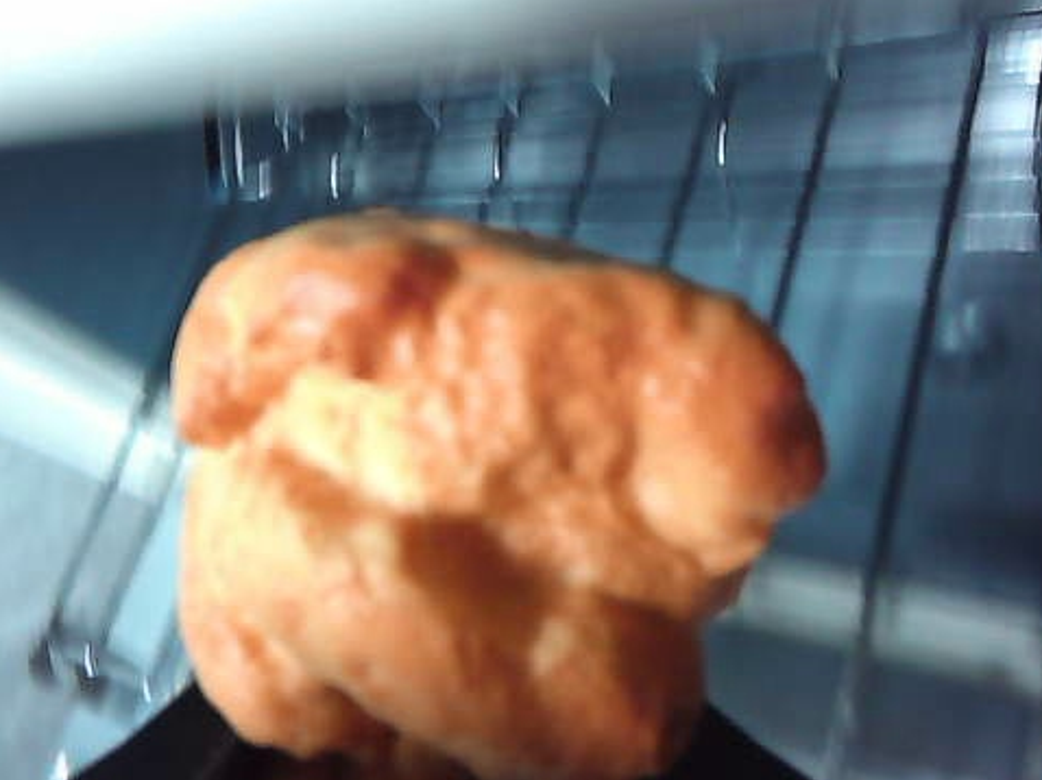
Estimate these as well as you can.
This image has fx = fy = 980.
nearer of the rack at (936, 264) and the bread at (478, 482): The bread
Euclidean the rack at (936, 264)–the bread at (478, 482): 6.7 in
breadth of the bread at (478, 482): 1.8 in
